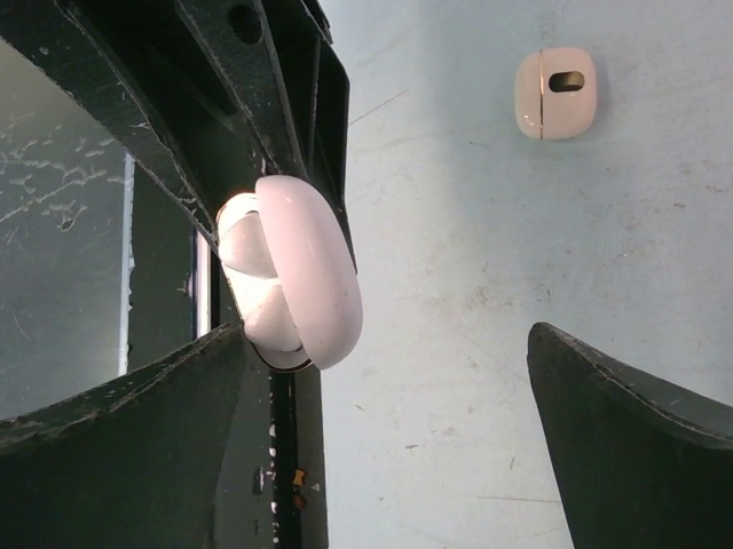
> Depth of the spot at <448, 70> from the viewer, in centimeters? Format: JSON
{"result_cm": 32.3}
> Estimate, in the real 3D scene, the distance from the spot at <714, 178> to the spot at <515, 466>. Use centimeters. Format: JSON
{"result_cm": 19.0}
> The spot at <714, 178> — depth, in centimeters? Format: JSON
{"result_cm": 25.7}
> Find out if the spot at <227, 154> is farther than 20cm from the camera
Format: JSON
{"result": false}
